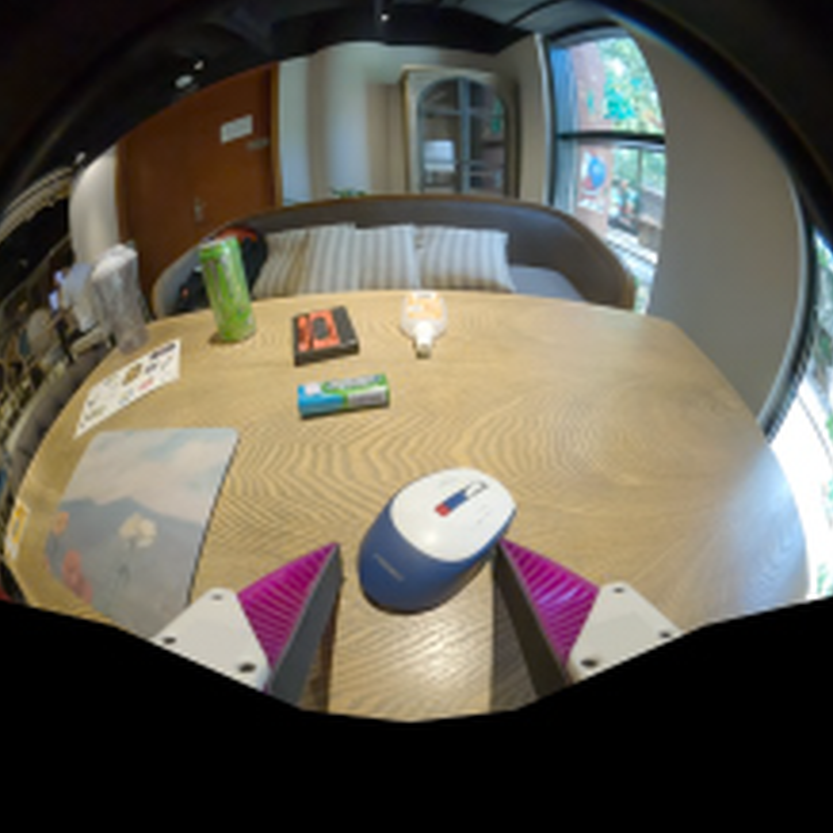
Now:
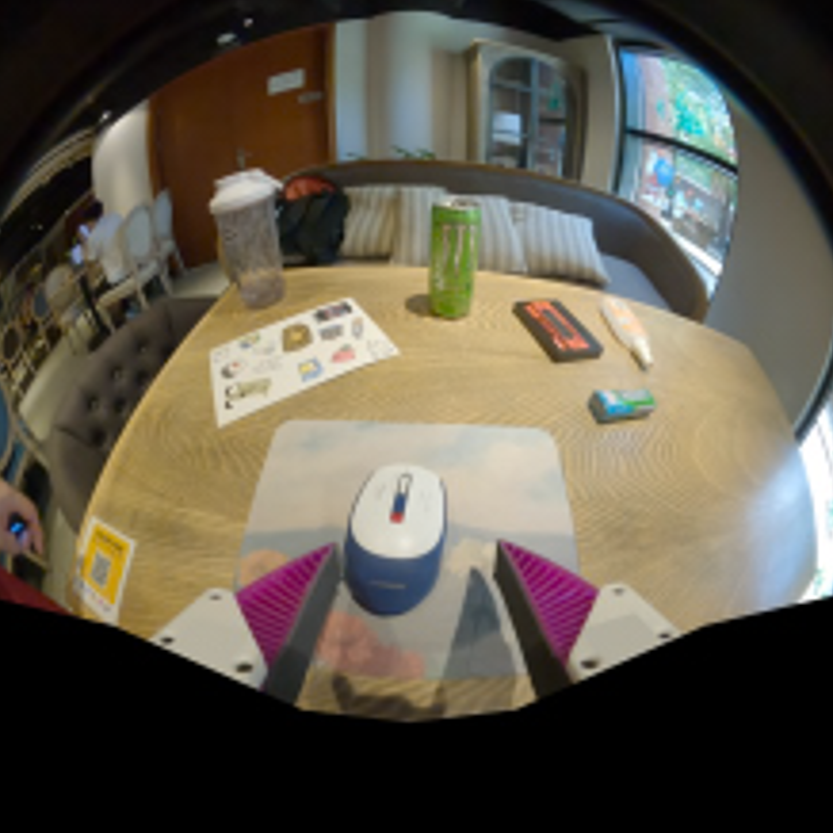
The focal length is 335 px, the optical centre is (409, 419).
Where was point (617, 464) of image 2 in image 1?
[298, 461]
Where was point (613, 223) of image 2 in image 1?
[531, 232]
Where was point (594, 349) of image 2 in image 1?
[345, 345]
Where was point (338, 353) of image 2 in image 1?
[145, 382]
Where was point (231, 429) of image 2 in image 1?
[77, 440]
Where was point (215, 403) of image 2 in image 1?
[78, 424]
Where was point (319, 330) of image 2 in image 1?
[146, 367]
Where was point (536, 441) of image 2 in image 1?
[223, 439]
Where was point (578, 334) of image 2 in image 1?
[336, 333]
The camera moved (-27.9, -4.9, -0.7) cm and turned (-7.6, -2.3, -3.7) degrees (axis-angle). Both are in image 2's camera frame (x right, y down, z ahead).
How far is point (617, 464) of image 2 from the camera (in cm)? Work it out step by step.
Same point in image 1: (298, 461)
Lens distortion: too large to triangulate
Depth by eye ≈ 27.3 cm
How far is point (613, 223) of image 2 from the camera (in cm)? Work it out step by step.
Same point in image 1: (531, 232)
Lens distortion: too large to triangulate
Depth by eye ≈ 105.8 cm
